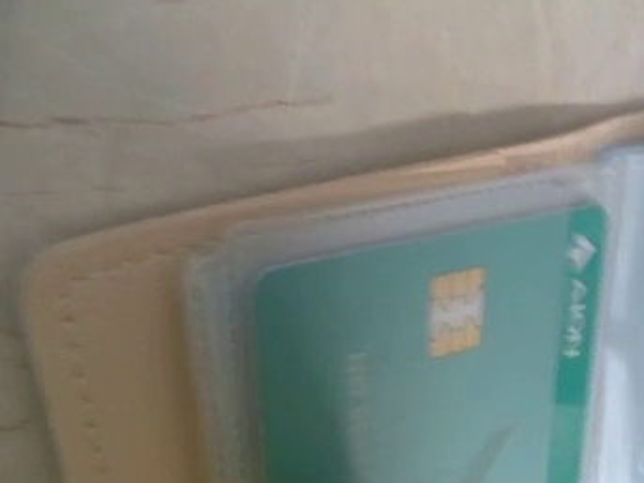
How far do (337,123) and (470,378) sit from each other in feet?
0.133

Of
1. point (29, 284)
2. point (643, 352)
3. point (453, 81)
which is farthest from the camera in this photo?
point (643, 352)

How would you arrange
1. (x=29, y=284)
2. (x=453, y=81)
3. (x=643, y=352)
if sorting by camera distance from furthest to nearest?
(x=643, y=352), (x=453, y=81), (x=29, y=284)

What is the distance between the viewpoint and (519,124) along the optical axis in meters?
0.102

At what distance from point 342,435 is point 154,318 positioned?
29mm

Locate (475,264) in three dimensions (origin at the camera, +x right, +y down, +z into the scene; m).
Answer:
(0.021, 0.003, 0.098)

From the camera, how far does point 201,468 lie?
0.087 m

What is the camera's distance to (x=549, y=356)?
109mm

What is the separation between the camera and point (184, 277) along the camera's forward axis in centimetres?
8.1

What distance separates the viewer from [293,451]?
3.52 inches

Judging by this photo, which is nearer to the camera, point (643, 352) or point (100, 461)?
point (100, 461)

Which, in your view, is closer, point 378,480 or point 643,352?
point 378,480

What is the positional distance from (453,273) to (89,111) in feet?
0.160

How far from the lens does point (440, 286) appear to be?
96 mm

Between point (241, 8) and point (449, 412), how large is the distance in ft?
0.193

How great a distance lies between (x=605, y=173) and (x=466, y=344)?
0.035m

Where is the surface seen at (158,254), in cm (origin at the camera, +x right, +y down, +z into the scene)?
(-1.7, 0.1, 7.9)

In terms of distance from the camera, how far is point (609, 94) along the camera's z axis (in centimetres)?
11.0

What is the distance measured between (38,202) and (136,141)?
0.011m

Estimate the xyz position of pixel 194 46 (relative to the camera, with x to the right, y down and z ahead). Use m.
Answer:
(-0.013, -0.020, 0.077)

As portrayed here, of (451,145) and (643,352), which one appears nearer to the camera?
(451,145)

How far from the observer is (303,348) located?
0.087 meters

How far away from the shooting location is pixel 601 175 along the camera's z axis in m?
0.111
